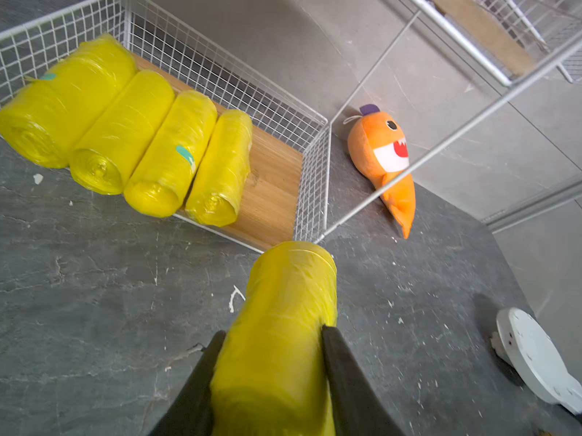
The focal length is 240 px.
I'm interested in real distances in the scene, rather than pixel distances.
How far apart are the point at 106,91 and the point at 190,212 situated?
0.136 m

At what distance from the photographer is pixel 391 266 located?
41.8 cm

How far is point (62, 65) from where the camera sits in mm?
201

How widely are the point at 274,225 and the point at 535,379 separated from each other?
1.496ft

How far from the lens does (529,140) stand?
591mm

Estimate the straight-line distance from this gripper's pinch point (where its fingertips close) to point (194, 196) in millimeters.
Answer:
174

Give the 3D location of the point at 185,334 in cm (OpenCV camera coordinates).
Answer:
(-9.3, 9.5, 21.1)

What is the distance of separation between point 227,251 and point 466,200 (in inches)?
29.73

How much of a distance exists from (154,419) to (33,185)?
0.680ft

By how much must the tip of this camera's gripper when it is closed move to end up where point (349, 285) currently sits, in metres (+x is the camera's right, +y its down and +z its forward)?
(0.085, 0.039, 0.249)

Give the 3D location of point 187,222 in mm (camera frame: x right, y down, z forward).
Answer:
(-115, 4, 262)

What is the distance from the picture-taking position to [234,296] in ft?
0.823

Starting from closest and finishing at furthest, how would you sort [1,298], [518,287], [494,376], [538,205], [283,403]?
[283,403]
[1,298]
[494,376]
[518,287]
[538,205]

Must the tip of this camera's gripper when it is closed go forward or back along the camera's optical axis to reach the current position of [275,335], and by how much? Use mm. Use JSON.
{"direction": "back", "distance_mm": 20}

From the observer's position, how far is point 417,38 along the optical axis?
444 millimetres

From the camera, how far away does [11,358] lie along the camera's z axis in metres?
0.150

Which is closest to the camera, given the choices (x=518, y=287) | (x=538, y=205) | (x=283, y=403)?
(x=283, y=403)

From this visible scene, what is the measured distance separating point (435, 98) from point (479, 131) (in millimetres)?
146

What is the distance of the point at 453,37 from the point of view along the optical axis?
4.97 inches

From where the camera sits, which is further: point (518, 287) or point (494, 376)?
point (518, 287)

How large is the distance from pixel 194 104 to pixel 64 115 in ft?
0.392

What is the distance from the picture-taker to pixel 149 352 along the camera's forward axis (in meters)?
0.191

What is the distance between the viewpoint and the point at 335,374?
2.94 inches

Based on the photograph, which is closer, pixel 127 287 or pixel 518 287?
pixel 127 287

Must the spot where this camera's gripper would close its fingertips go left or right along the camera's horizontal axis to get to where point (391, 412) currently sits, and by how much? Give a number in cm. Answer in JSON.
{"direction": "right", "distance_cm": 11.6}

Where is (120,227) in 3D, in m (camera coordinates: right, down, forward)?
(-0.162, 0.008, 0.222)

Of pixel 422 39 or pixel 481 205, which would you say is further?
pixel 481 205
